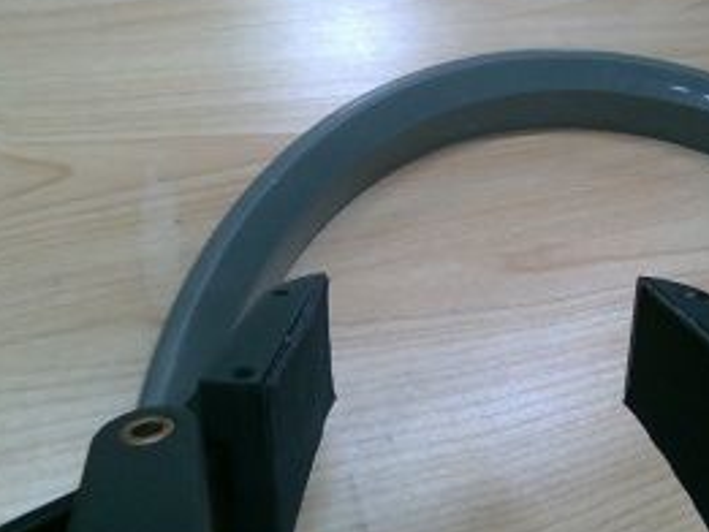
Which has the lower depth value, the spot at pixel 596,354 or the spot at pixel 161,36?
=> The spot at pixel 596,354.
checking depth order, the spot at pixel 620,131 or the spot at pixel 175,340 nearer the camera?
=> The spot at pixel 175,340 is closer to the camera.
From where this photo was taken, how far away is the spot at pixel 172,270?
=> Roughly 15.2 cm from the viewpoint.
Which lies at a shorter distance from the camera: the spot at pixel 607,101 or the spot at pixel 338,500?
=> The nearer one is the spot at pixel 338,500.
